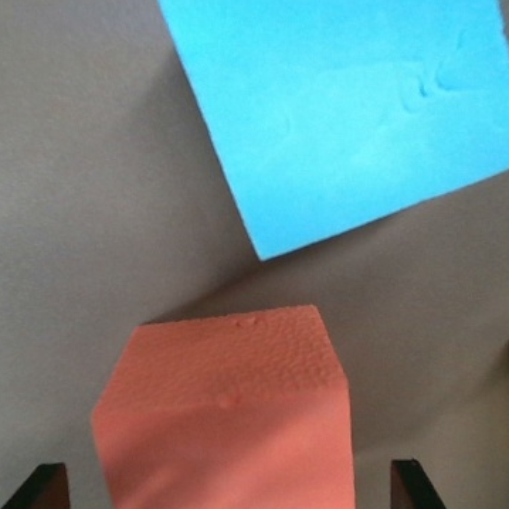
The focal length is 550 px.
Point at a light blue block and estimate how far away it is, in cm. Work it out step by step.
Position in the image: (343, 50)
Opposite edges: (204, 118), (498, 7)
Span in the image = √((498 - 204)² + (118 - 7)²) = 314 px
Physical span ≈ 5.9 cm
Distance = focal length · physical span / span in the image = 550 · 5.9 / 314 = 10.3 cm
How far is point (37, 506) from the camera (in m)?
0.13
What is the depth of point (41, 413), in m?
0.18
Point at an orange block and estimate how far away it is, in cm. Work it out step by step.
Position in the image: (224, 435)
Opposite edges: (105, 472), (351, 451)
Span in the image = √((351 - 105)² + (472 - 451)²) = 247 px
Physical span ≈ 5.5 cm
Distance = focal length · physical span / span in the image = 550 · 5.5 / 247 = 12.2 cm
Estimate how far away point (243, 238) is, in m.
0.17
